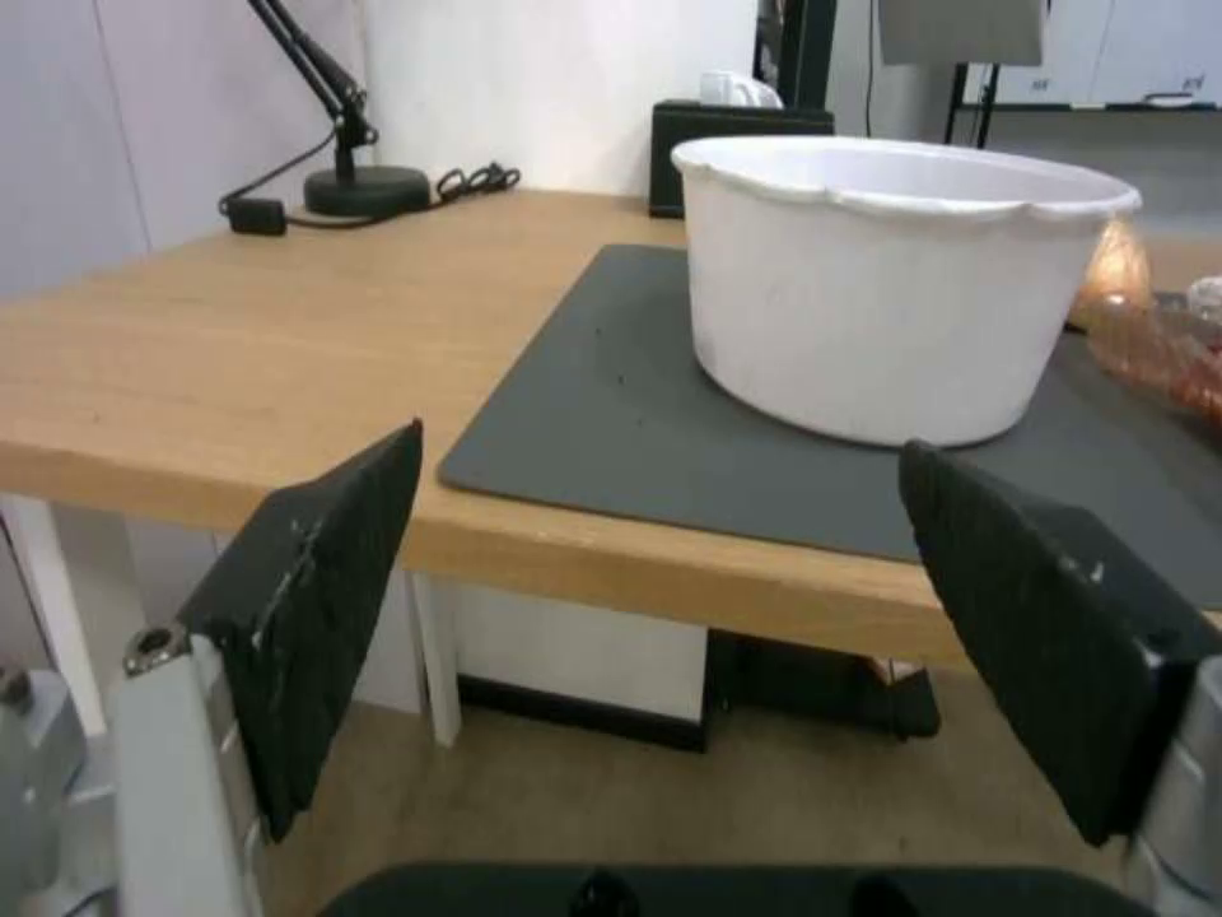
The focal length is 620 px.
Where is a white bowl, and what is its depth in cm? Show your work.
Position in the image: (885, 284)
Edges: (689, 277), (1068, 306)
Size in the image = √((1068 − 689)² + (306 − 277)²) = 380 px
True size ≈ 18.0 cm
Distance from the camera = focal length × true size ÷ size in the image = 620 × 18.0 ÷ 380 = 29.4 cm
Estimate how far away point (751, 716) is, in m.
1.236
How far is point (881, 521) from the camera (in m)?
0.272
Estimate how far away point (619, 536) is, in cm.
26.9
